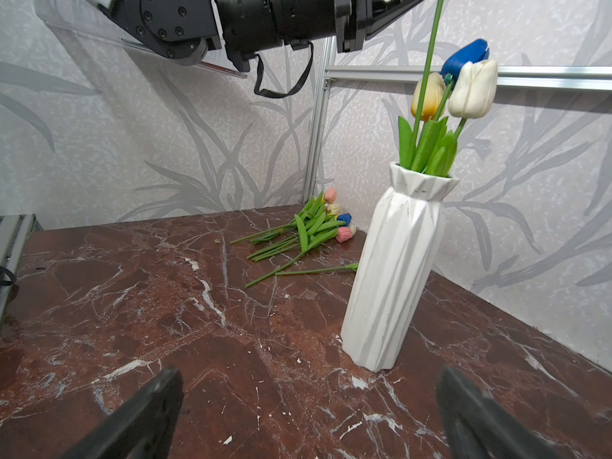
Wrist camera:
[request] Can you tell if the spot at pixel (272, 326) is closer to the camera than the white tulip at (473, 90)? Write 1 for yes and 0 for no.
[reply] 0
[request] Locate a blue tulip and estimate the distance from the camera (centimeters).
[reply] (465, 53), 25 cm
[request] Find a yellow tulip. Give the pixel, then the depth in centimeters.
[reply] (428, 96), 27 cm
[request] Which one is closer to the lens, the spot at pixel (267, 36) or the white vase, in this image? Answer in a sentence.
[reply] Depth-wise, of the spot at pixel (267, 36) and the white vase, the nearer is the spot at pixel (267, 36).
